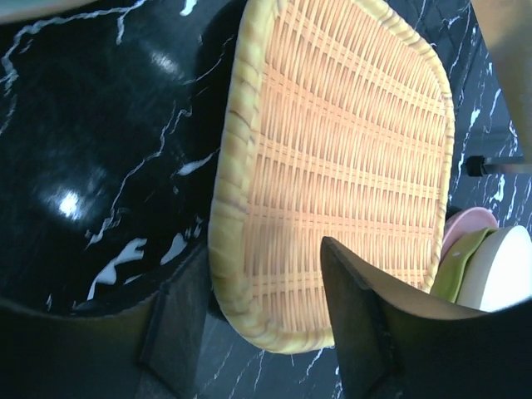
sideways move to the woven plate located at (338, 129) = Right 44 mm.
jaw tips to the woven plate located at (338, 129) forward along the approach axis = 78 mm.
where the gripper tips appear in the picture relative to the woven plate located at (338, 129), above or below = Below.
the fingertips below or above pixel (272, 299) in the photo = Above.
